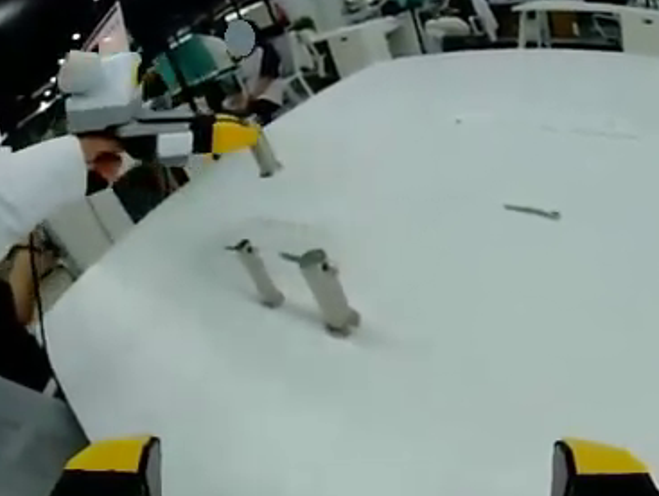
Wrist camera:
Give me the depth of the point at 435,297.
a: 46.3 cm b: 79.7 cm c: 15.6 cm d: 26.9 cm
d
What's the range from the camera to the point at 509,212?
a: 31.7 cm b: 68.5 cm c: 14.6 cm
a
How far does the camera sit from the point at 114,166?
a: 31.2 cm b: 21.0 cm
a
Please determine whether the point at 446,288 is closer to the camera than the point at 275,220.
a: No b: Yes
b
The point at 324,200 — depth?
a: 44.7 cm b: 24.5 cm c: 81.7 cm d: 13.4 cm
a
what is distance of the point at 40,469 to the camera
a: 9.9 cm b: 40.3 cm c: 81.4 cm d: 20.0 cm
d
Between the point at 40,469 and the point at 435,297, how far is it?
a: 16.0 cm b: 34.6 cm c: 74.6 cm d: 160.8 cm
b
